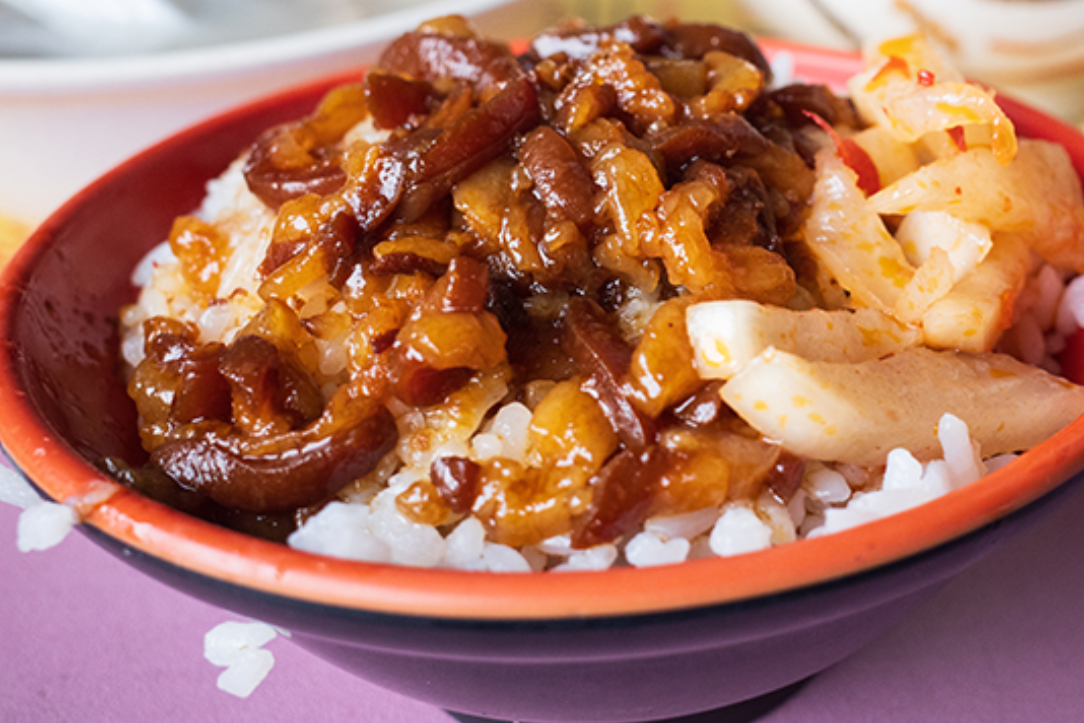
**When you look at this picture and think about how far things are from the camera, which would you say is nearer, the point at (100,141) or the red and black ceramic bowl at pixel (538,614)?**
the red and black ceramic bowl at pixel (538,614)

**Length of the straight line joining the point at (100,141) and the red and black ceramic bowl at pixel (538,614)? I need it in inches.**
4.8 in

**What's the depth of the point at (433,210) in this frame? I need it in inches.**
8.4 in

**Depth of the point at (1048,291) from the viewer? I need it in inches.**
8.9 in

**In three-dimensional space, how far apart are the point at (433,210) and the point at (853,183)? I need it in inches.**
2.0 in

